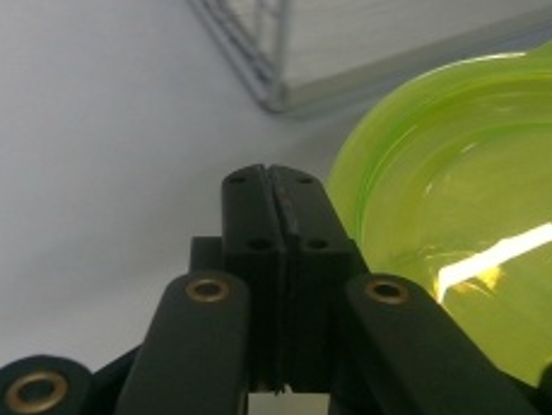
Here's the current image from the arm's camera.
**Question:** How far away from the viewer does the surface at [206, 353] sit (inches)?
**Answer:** 2.6 inches

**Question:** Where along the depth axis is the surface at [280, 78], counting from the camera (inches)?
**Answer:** 7.4 inches

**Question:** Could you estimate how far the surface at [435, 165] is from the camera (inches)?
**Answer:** 6.9 inches

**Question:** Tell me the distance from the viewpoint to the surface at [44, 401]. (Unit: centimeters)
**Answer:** 5.8 centimeters

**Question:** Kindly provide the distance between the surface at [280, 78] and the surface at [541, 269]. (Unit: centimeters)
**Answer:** 10.5 centimeters

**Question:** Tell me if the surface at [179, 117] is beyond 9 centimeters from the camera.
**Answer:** yes

